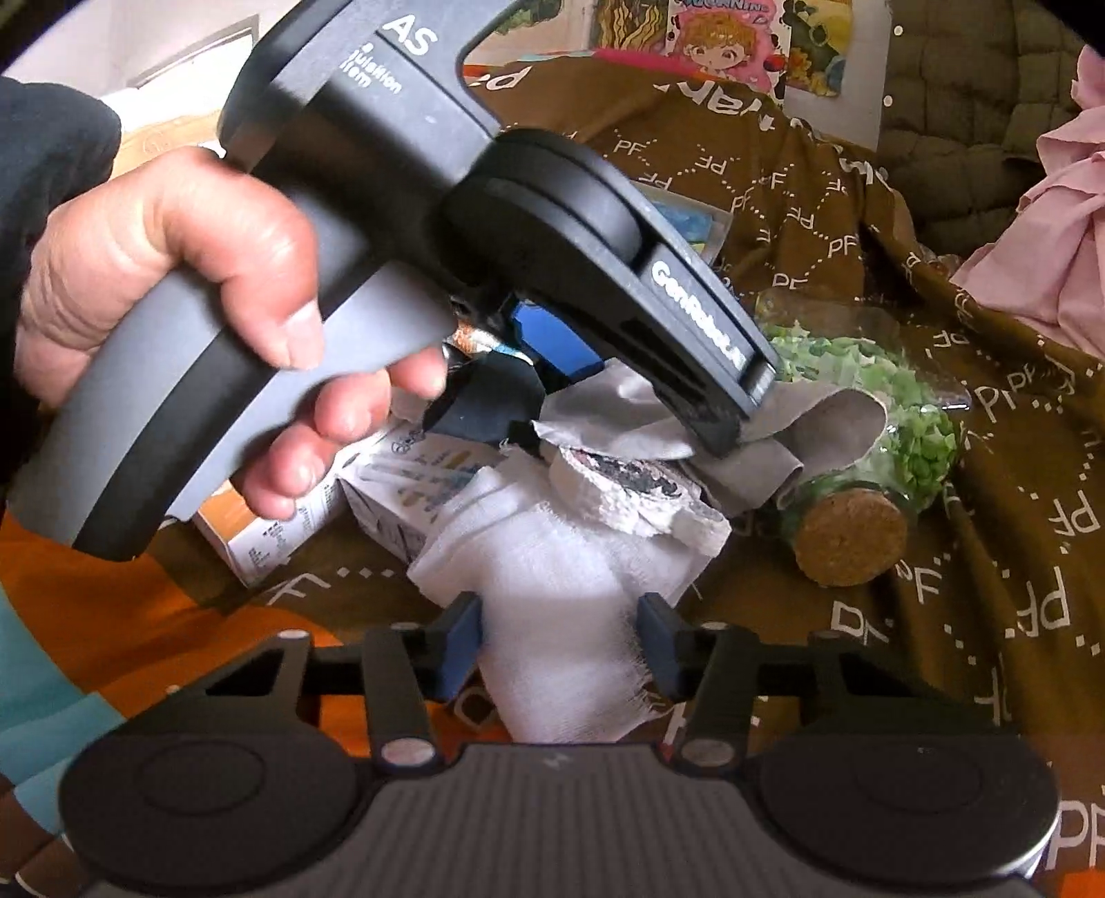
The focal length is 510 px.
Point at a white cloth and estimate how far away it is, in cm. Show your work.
Location: (558, 581)
Edge pixels: (496, 705), (599, 524)
Size in pixels = √((599 − 496)² + (705 − 524)²) = 208 px
Real size ≈ 6.4 cm
Distance = focal length × real size ÷ size in pixels = 510 × 6.4 ÷ 208 = 15.7 cm
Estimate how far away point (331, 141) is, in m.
0.074
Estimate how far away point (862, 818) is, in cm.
3.8
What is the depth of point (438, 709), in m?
0.153
